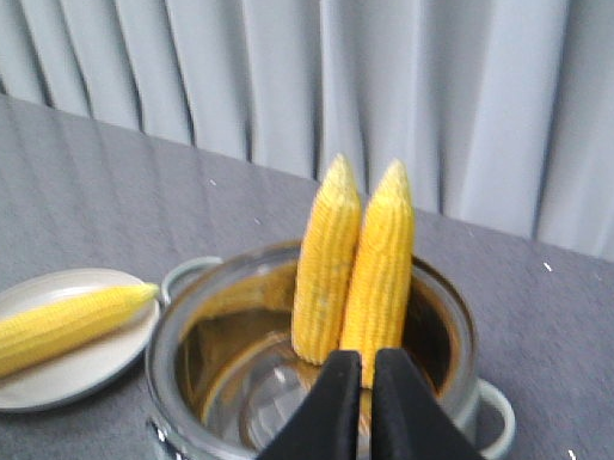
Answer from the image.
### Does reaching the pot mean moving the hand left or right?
left

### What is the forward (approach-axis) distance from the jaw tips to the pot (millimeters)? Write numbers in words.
three hundred nineteen millimetres

